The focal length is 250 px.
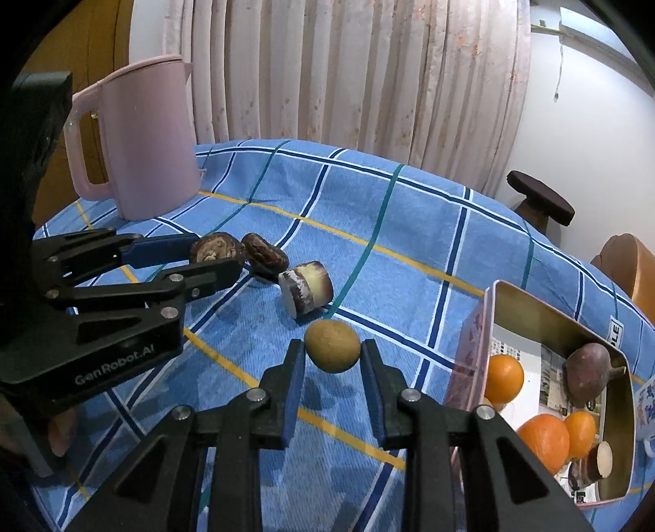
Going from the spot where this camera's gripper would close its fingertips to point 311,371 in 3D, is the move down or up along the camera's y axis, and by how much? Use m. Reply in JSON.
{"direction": "down", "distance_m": 0.019}

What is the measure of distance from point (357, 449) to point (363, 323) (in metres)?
0.089

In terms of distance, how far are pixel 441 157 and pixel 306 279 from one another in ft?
5.104

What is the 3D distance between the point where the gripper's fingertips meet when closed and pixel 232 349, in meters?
0.071

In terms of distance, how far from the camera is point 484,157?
4.780 ft

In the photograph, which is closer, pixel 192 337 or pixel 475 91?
pixel 192 337

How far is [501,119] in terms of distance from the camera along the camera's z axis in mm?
1263

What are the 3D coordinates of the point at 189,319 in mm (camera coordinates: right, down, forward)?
(-105, 28, 166)

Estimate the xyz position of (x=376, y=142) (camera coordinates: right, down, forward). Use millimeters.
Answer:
(224, -689, 1087)

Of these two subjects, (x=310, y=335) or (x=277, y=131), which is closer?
(x=310, y=335)

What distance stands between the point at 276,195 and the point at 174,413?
251mm

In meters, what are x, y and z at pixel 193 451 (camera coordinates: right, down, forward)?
(-0.041, 0.050, 0.054)

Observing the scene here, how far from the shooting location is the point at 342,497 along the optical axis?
9.4 cm

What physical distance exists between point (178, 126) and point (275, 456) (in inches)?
13.79

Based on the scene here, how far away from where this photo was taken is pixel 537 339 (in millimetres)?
161

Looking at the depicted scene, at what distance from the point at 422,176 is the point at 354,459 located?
255mm

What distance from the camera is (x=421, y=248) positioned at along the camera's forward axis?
21.9 centimetres

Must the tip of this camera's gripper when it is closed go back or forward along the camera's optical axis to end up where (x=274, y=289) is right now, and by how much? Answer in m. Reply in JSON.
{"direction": "forward", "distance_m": 0.066}

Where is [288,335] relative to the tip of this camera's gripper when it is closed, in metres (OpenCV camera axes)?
(-0.029, 0.000, 0.037)

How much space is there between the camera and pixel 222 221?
9.98 inches

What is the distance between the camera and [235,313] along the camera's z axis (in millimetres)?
175

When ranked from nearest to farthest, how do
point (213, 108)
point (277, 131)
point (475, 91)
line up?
point (213, 108)
point (277, 131)
point (475, 91)

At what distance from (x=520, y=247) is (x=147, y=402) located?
321 millimetres

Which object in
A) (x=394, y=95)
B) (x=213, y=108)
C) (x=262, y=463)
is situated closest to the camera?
(x=262, y=463)

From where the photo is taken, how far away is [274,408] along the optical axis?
0.242 ft

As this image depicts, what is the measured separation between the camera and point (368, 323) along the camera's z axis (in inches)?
7.00

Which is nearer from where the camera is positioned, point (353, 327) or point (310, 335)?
point (310, 335)
